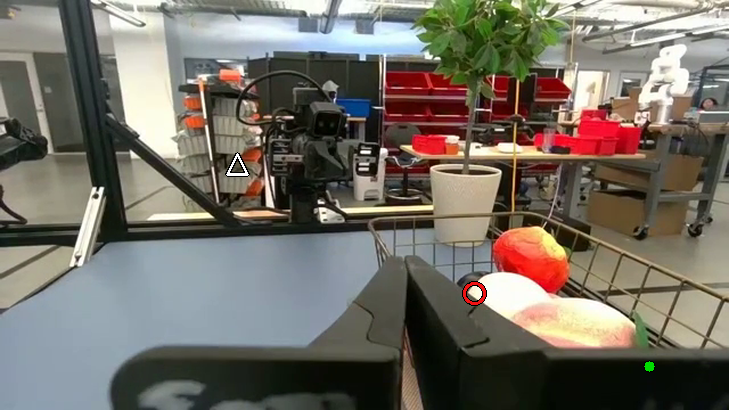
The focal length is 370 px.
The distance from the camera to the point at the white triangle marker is two hundred eighty-one centimetres.
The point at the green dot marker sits three centimetres from the camera.
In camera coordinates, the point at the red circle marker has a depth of thirty centimetres.
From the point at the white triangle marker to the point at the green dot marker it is two hundred ninety-seven centimetres.
